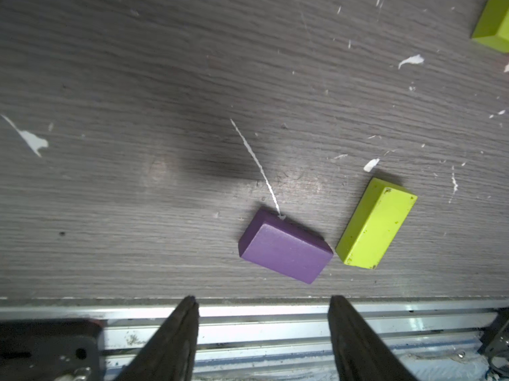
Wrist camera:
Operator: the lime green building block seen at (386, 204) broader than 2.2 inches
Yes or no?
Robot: no
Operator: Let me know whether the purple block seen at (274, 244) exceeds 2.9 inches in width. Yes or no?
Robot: no
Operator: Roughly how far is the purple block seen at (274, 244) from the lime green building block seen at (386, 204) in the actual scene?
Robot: about 3.1 inches
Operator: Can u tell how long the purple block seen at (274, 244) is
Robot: about 2.4 inches
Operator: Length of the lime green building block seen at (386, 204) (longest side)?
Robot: about 2.4 inches
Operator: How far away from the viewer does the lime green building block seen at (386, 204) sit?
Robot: about 5.8 inches
